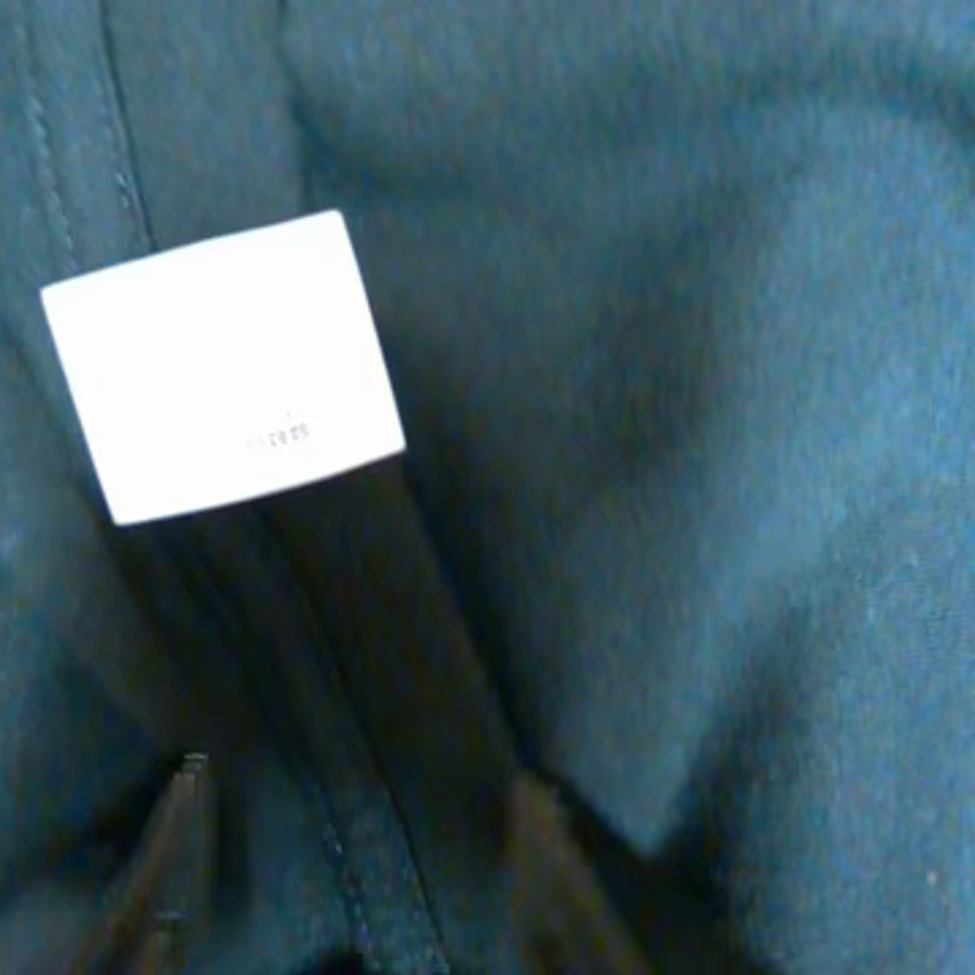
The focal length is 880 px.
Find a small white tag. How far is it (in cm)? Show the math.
Location: (215, 334)
Endpoints: (79, 411), (372, 330)
Size in the image = √((372 - 79)² + (411 - 330)²) = 304 px
True size ≈ 3.4 cm
Depth = focal length · true size / size in the image = 880 · 3.4 / 304 = 9.8 cm
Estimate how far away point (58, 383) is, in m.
0.101
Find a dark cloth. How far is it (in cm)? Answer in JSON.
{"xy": [775, 570], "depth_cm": 9.6}
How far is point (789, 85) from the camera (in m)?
0.084
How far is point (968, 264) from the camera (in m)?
0.088
